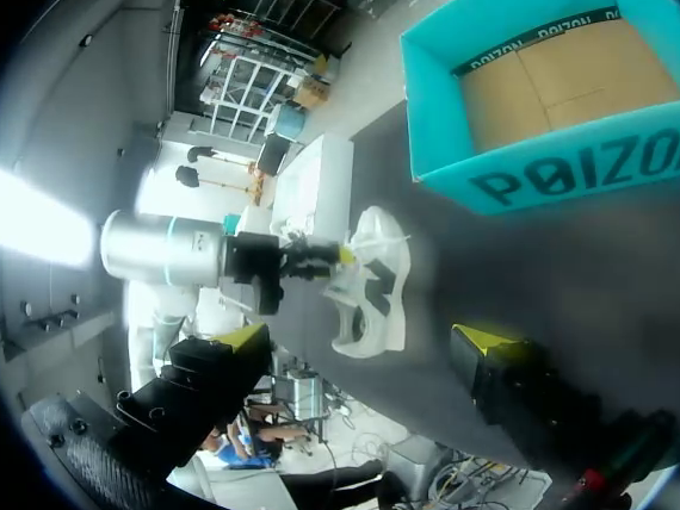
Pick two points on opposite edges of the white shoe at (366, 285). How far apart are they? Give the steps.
Real span ≈ 27.8 cm
Endpoints: (361, 358), (372, 207)
Span in the image = sqrt((372 - 361)^2 + (358 - 207)^2) = 151 px
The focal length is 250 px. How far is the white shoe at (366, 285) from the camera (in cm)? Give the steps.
Distance from the camera = focal length * real span / span in the image = 250 * 27.8 / 151 = 46.0 cm
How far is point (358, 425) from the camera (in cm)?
154.9
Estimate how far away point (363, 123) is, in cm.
214.4
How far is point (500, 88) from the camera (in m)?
0.32
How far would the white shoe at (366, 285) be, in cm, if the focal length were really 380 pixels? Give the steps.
Distance from the camera = focal length * real span / span in the image = 380 * 27.8 / 151 = 70.0 cm
